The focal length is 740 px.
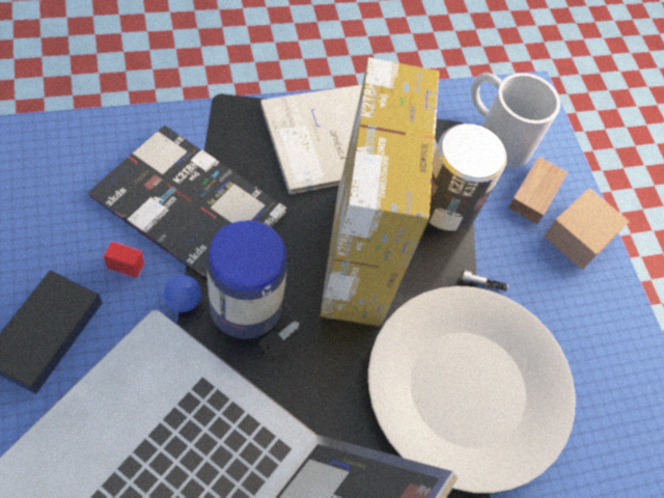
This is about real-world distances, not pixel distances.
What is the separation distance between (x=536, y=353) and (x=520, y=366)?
0.023m

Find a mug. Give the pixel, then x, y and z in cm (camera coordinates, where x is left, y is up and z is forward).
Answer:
(525,104), at (-23.7, 17.8, 89.3)

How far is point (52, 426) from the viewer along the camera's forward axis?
680 mm

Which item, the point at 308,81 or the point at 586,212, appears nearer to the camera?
the point at 586,212

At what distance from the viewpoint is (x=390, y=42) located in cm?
181.8

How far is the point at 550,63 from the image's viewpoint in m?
1.850

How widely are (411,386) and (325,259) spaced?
16.7 centimetres

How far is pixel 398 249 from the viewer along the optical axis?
2.071 ft

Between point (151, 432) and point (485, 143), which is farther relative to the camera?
point (485, 143)

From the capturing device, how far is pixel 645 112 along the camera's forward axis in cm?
181.0

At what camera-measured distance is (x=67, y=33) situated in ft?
5.604

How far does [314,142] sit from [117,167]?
223 mm

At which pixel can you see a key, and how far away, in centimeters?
[277, 340], 75.4 centimeters

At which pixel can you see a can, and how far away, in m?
(464, 175), 0.750 m

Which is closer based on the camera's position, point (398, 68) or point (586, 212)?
point (398, 68)

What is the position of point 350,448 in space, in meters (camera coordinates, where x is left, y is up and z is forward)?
(-0.016, -0.176, 0.651)

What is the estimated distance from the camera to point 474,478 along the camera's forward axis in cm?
69.4

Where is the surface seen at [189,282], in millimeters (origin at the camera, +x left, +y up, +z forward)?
(141, -33, 739)

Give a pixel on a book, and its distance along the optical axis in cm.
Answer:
(181, 197), 81.4 cm

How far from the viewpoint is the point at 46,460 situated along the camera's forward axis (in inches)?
26.23

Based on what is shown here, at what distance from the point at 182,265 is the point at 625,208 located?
3.972 ft
